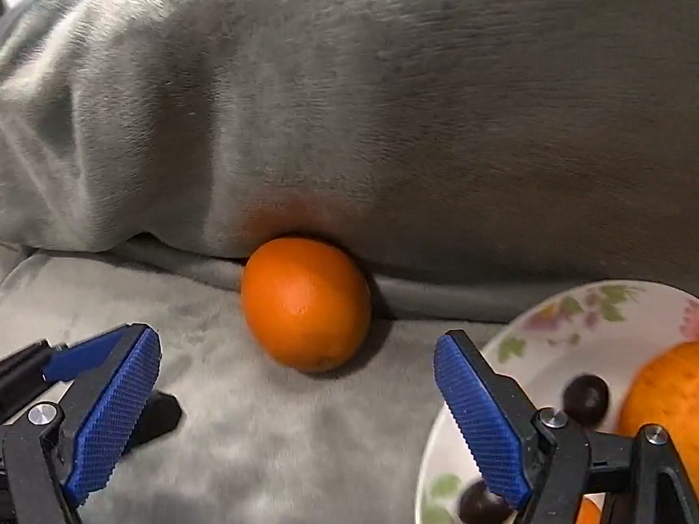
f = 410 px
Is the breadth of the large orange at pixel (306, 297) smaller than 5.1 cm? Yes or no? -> No.
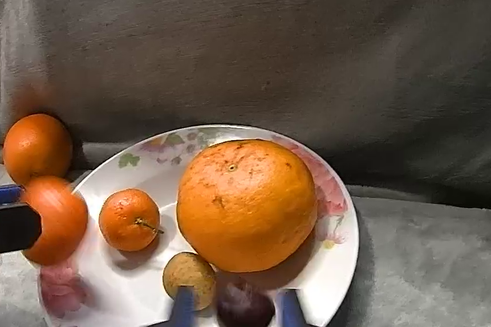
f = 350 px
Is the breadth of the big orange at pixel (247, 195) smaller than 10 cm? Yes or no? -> Yes.
